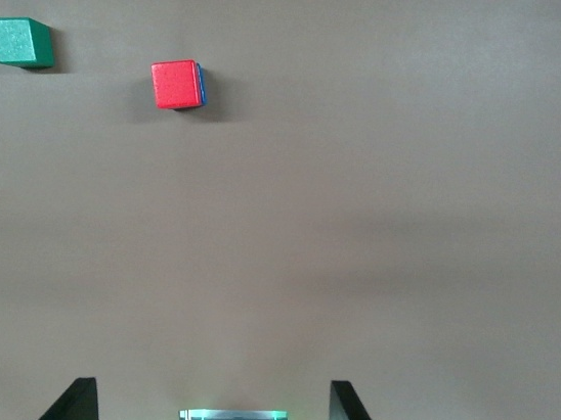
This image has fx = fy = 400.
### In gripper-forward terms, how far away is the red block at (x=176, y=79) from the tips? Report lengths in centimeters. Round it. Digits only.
34

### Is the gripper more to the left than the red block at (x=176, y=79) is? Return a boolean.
false

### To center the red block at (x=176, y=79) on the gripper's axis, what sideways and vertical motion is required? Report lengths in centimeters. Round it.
left by 7, up by 22

